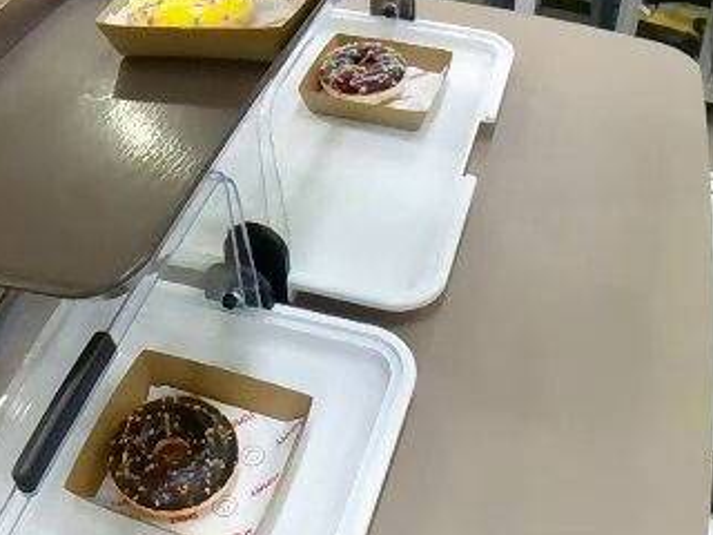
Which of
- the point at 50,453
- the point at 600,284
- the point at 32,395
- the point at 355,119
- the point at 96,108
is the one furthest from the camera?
the point at 355,119

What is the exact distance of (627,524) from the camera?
54.0cm

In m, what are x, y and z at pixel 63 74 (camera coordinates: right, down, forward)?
(-0.210, -0.144, 0.553)

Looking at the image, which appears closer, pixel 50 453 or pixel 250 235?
pixel 50 453

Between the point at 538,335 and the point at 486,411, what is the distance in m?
0.090

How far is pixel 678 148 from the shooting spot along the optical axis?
844 mm

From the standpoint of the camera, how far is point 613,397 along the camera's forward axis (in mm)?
616

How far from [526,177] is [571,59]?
0.250m

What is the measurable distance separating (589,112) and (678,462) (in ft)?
1.462

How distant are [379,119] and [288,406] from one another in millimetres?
361

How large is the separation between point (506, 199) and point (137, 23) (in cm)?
39.6

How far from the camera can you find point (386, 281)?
0.679m

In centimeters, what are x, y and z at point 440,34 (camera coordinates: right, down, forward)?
(10.0, -28.1, 94.4)

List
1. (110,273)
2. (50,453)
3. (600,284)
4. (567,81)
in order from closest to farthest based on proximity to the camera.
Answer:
(50,453)
(110,273)
(600,284)
(567,81)

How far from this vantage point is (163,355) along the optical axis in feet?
1.950

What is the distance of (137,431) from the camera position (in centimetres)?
55.3

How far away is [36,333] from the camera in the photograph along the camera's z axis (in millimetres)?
633

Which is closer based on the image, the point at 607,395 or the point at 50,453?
the point at 50,453

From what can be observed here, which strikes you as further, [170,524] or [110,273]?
[170,524]

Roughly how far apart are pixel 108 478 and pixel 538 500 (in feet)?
1.019

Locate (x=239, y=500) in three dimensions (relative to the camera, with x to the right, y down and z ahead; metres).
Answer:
(-0.082, 0.161, 0.541)

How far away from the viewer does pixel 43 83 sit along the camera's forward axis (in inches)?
21.59

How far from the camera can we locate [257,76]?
0.523 meters
